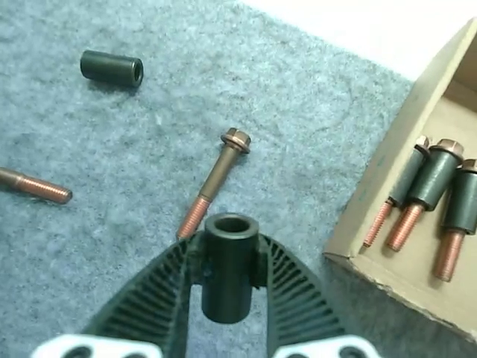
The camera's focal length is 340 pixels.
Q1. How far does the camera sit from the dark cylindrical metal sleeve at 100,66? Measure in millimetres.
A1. 210 mm.

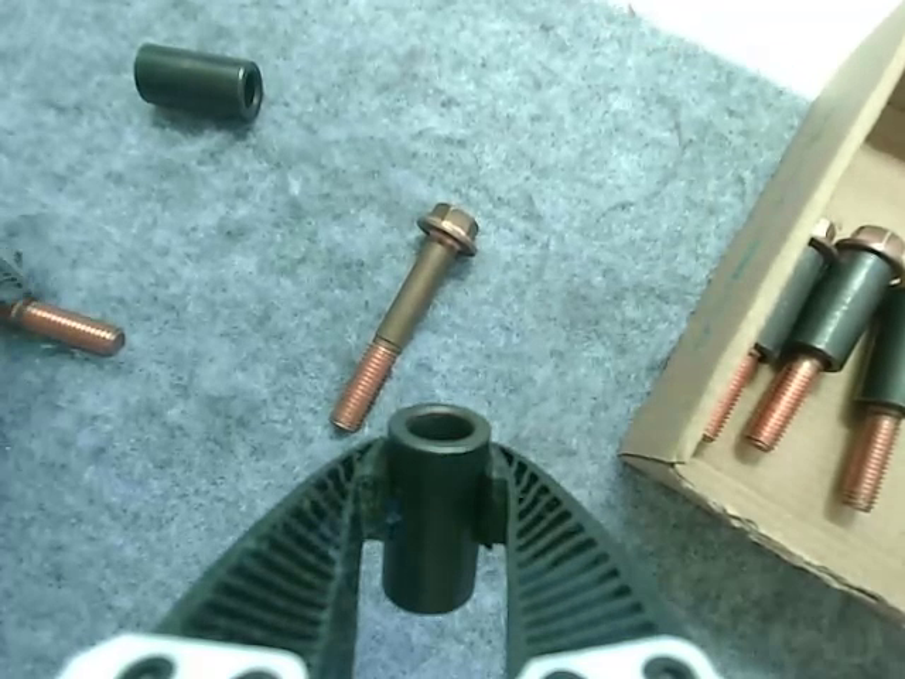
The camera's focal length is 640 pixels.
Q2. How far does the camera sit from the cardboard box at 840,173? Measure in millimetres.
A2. 157 mm.

